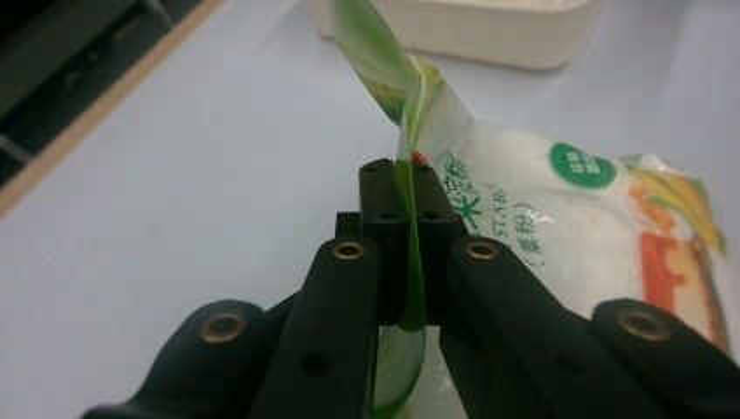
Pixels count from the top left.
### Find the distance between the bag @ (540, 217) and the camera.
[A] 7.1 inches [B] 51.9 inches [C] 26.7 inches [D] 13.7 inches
A

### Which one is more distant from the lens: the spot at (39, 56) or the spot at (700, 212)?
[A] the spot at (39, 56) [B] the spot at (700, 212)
A

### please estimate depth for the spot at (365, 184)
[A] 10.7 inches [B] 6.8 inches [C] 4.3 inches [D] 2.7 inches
C

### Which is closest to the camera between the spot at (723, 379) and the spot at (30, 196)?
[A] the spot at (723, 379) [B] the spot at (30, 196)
A

